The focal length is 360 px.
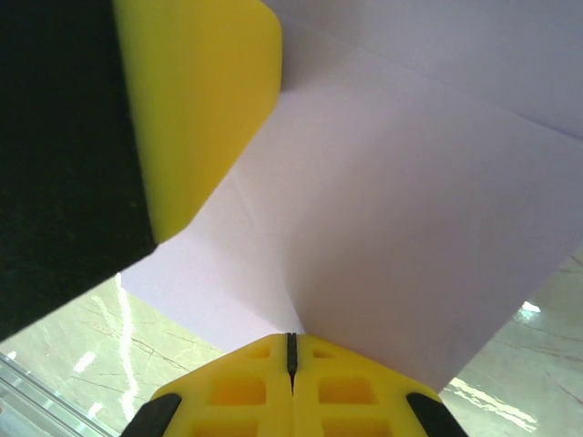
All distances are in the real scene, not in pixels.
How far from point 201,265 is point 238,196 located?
0.03m

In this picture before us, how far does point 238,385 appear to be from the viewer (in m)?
0.07

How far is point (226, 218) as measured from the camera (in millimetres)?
92

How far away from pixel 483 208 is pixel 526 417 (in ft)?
0.17

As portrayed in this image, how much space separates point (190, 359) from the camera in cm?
12.9

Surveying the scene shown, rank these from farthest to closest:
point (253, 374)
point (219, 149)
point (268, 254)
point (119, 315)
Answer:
point (119, 315) > point (268, 254) > point (253, 374) > point (219, 149)

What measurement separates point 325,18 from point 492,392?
0.09 meters

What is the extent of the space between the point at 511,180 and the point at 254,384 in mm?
60

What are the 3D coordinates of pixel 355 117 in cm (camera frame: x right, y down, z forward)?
(1.3, -1.9, 6.7)

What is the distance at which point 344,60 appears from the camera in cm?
6.3

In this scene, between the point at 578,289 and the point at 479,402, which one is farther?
the point at 479,402

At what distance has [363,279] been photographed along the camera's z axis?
0.08m

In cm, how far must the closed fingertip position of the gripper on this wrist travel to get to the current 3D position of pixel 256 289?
2.0

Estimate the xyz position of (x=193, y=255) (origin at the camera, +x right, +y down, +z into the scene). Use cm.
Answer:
(-2.7, 1.0, 10.3)

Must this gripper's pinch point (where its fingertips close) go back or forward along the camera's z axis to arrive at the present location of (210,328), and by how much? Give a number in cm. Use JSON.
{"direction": "forward", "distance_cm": 2.3}

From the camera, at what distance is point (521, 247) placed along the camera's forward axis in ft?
0.21

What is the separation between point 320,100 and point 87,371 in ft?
0.58

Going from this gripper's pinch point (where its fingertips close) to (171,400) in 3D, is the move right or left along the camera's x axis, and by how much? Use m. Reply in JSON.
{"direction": "left", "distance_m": 0.021}

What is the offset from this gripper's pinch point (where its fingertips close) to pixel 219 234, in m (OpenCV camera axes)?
(-0.020, -0.031, 0.003)

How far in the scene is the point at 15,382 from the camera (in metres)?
0.23

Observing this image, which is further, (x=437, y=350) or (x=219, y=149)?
(x=437, y=350)

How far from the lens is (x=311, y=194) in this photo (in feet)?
0.26

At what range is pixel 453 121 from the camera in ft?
0.20

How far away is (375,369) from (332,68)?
5.8cm

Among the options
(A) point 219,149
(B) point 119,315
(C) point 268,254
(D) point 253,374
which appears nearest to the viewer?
(A) point 219,149

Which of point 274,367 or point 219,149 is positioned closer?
point 219,149

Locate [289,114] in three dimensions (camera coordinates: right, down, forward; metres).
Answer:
(0.000, -0.021, 0.072)
